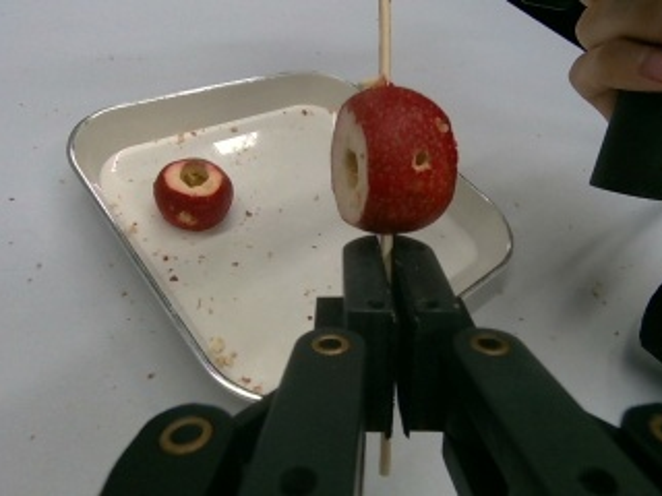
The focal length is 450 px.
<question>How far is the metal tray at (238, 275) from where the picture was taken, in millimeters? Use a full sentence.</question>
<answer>The metal tray at (238, 275) lies at roughly 170 mm from the camera.</answer>
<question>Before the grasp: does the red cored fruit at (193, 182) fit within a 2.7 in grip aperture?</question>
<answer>Yes</answer>
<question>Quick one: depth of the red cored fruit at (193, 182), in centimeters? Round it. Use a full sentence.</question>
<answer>The camera sees the red cored fruit at (193, 182) at a depth of 17 cm.</answer>
